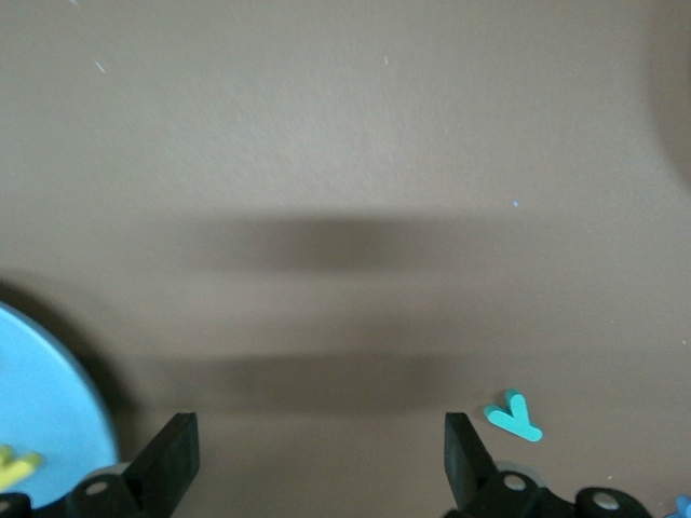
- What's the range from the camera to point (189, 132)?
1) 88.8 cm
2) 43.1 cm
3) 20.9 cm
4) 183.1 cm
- 3) 20.9 cm
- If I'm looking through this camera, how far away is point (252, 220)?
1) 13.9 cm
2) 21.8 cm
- 2) 21.8 cm
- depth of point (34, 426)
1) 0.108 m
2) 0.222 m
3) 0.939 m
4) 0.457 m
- 2) 0.222 m
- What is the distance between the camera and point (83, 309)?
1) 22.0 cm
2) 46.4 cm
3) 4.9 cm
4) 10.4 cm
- 1) 22.0 cm
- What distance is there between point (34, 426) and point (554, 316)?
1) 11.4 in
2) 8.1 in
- 1) 11.4 in
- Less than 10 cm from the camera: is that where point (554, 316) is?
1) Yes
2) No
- 2) No
